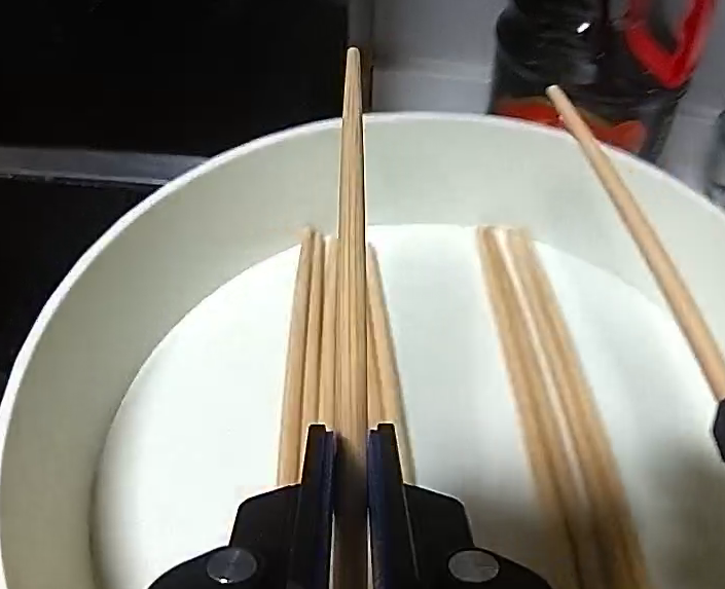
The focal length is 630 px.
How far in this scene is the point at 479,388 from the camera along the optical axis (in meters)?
0.243

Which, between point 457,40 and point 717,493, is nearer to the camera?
point 717,493

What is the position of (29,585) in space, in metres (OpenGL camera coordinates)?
(-0.092, -0.082, -0.145)

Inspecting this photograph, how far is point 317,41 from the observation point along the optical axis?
0.958 feet

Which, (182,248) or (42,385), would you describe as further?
(182,248)

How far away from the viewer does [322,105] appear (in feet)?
1.043

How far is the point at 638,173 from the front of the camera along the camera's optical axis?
249mm

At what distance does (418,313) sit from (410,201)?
0.054m

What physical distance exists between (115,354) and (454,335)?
0.443 ft

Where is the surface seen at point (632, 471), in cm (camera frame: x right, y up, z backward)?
(10.3, -6.8, -22.0)

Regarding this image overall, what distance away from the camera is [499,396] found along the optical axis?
24.0cm

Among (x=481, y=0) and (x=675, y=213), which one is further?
(x=481, y=0)

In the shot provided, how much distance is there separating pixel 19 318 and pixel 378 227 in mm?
188

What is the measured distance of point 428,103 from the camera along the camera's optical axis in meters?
0.377

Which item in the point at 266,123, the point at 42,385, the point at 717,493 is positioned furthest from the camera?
the point at 266,123

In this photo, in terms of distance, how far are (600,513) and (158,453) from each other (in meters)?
0.163

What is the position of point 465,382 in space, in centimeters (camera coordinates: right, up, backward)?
(4.0, -3.5, -24.4)

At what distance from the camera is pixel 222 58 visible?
30.4cm

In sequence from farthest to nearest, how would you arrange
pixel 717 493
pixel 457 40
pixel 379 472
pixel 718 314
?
pixel 457 40
pixel 718 314
pixel 717 493
pixel 379 472

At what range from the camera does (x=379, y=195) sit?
0.283 metres

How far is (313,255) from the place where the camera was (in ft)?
0.912

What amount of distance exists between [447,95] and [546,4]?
134 millimetres

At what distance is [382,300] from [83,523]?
0.487 feet
